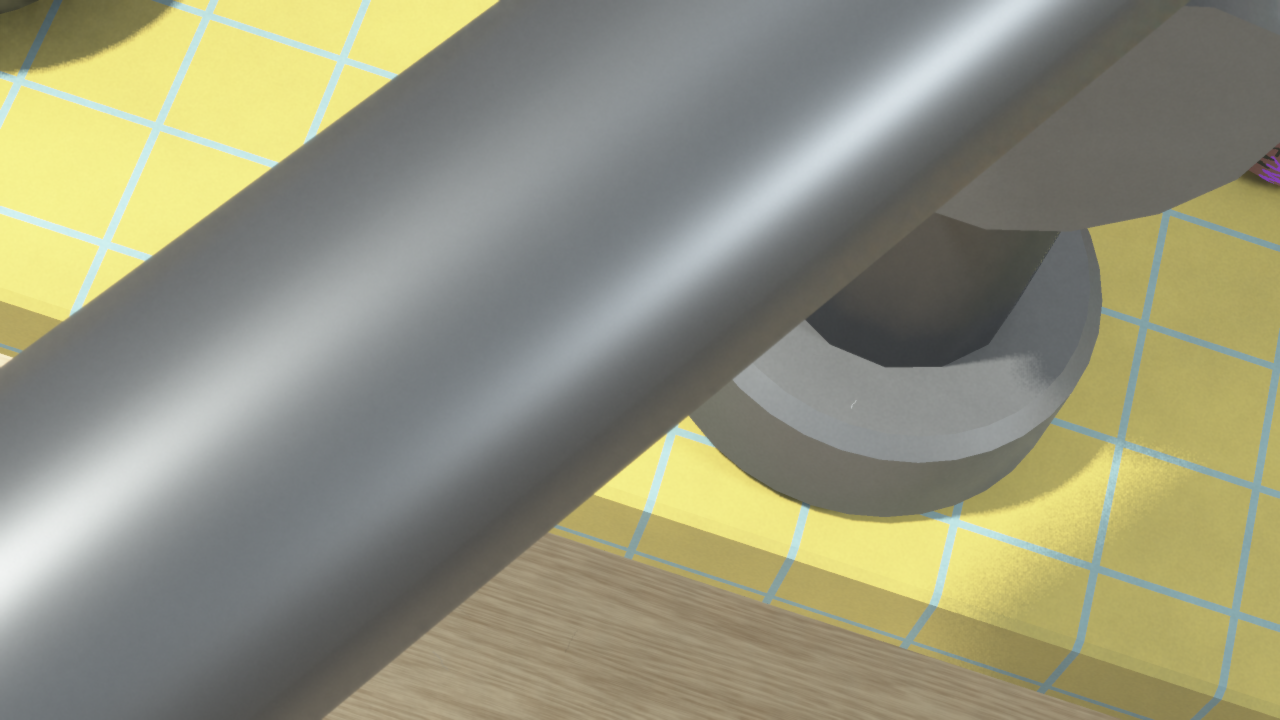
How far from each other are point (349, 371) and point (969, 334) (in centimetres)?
26.8

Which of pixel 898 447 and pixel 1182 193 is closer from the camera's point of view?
pixel 1182 193

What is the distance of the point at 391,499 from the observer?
28.3 cm

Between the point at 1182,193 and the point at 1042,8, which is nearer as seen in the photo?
the point at 1042,8

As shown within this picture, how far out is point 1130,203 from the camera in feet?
1.513

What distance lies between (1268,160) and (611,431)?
344 mm

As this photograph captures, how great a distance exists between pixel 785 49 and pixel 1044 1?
0.036 metres

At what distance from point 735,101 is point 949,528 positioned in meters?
0.277

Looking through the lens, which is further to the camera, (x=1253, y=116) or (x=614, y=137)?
(x=1253, y=116)

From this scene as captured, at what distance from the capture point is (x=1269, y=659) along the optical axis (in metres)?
0.561

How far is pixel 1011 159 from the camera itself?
1.459 feet

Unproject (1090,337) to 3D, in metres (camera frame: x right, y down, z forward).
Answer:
(0.095, -0.005, 0.552)

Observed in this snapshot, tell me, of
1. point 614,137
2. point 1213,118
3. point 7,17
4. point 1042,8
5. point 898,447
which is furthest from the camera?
point 7,17

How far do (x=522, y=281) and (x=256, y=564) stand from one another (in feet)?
0.140

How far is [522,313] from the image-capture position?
28.8 centimetres

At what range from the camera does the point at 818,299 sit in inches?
12.47

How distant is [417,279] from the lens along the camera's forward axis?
0.938ft

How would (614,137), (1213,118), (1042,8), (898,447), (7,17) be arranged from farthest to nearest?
(7,17), (898,447), (1213,118), (1042,8), (614,137)

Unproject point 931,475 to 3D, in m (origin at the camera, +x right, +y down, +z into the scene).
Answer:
(0.060, 0.024, 0.540)

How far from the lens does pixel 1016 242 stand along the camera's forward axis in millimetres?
495

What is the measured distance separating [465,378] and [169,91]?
312 mm

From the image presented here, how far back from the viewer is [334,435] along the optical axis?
28.0cm

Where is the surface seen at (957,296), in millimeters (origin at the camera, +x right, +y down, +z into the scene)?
(62, -12, 512)
